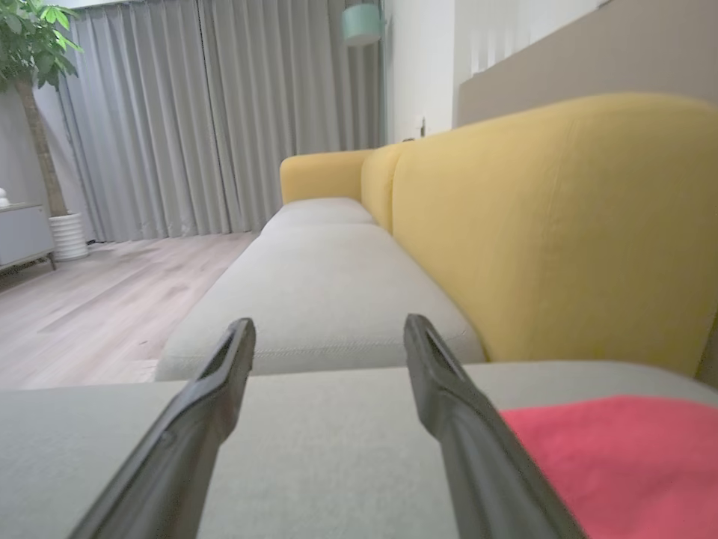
In terms of distance from the camera, does the point at (432, 346) exceed the point at (1, 332)?

no

i need the depth for the point at (140, 334)
Give it in meters.

about 1.40 m

how far the point at (140, 334) from the point at (305, 413)
Give it in meters.

about 1.35 m

i need the depth for the point at (63, 176)
Give it in meters.

about 3.05 m

Quick one: the point at (396, 462) or the point at (305, 413), which is farther out from the camera?

the point at (305, 413)

